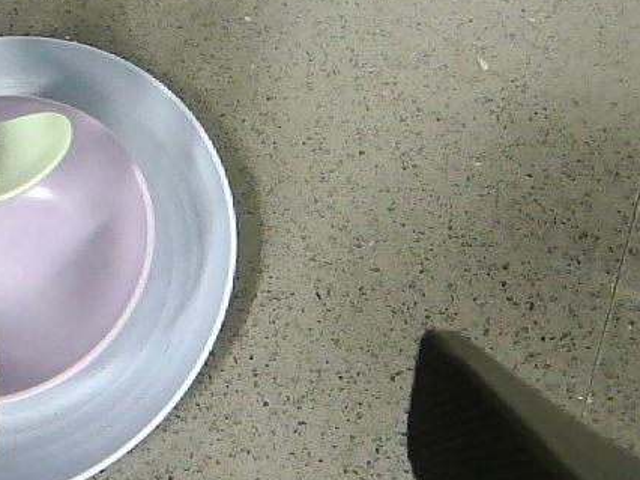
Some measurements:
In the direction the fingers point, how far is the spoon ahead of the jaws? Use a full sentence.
The forward offset of the spoon from the gripper's fingertips along the tool axis is 15.7 cm.
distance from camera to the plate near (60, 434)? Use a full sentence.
The distance between the lens and the plate near (60, 434) is 31.2 cm.
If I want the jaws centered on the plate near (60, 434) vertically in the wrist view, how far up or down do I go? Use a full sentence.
Measured in the wrist cam image, the plate near (60, 434)'s vertical distance from the end effector's aim line is 13.5 cm down.
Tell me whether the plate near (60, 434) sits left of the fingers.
yes
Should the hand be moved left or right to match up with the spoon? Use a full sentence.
Horizontally, the spoon is offset from the gripper to the left.
